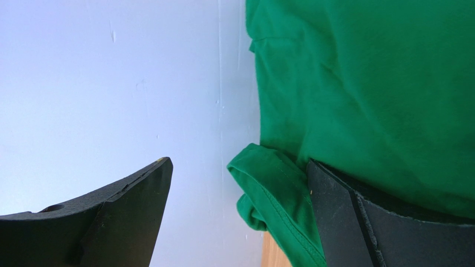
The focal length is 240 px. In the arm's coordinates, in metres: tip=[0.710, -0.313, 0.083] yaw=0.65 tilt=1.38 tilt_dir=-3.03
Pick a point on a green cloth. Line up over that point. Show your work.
Green cloth: at (403, 37)
Spot straight below the gripper: (264, 164)
Gap right in the picture ~ 0.058 m
Gap up in the picture ~ 0.073 m
Picture right, in the arm's axes = (cos(yaw), sin(yaw)) = (cos(0.65), sin(0.65)) = (0.796, 0.605)
Picture up, in the arm's axes = (-sin(yaw), cos(yaw)) = (-0.605, 0.796)
Move = gap right * picture right + gap up * picture up = 0.058 * (0.796, 0.605) + 0.073 * (-0.605, 0.796) = (0.002, 0.093) m
Target = tip + move = (0.710, -0.313) + (0.002, 0.093) = (0.712, -0.220) m
Length of the move = sqrt(0.002**2 + 0.093**2) = 0.093 m
Lined up to begin with (within 0.02 m)? 0.093 >= 0.02, so no
